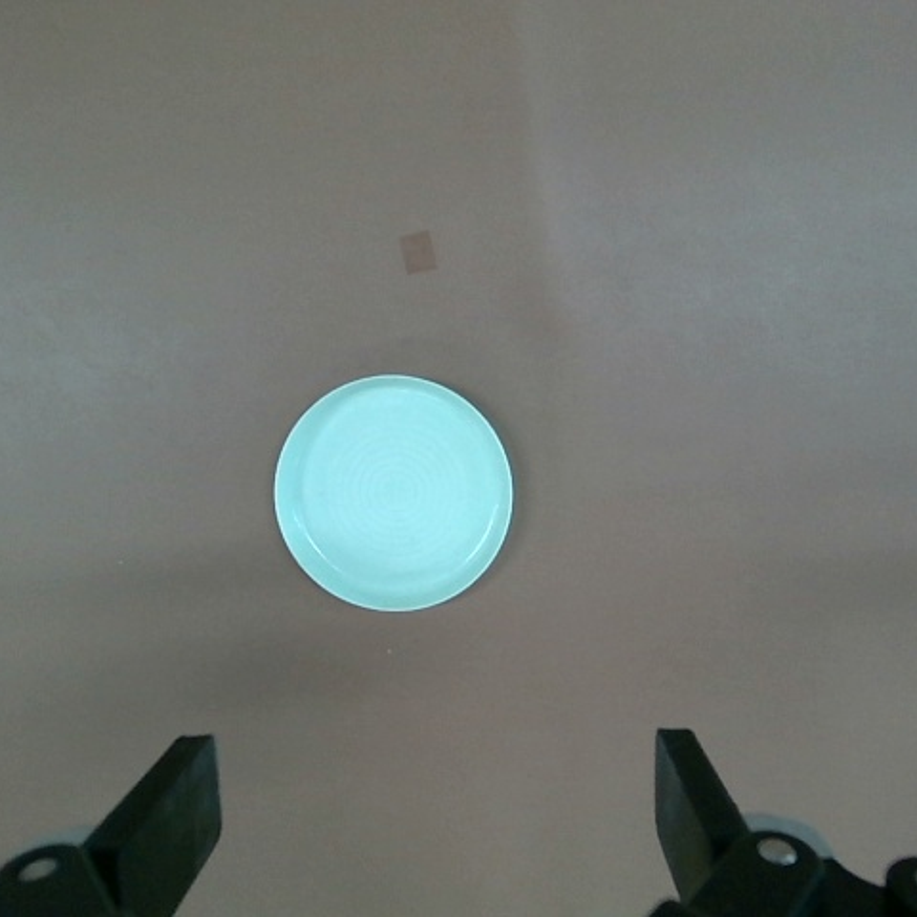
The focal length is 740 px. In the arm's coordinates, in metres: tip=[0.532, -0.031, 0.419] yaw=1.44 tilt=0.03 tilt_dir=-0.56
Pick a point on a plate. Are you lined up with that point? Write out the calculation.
Plate: pixel (394, 472)
Where the gripper would land: (481, 485)
Offset right in the image ≈ -0.068 m
Offset up in the image ≈ 0.011 m
Image right, in the arm's axes = (cos(yaw), sin(yaw)) = (cos(1.44), sin(1.44)) = (0.130, 0.991)
Image up, in the arm's axes = (-sin(yaw), cos(yaw)) = (-0.991, 0.130)
Move = offset right × image right + offset up × image up = -0.068 × (0.130, 0.991) + 0.011 × (-0.991, 0.130) = (-0.020, -0.066) m
New position = tip + move = (0.532, -0.031) + (-0.020, -0.066) = (0.512, -0.097) m
Length of the move = √((-0.020)² + (-0.066)²) = 0.069 m
Lined up (within 0.02 m)? 0.069 ≥ 0.02, so no
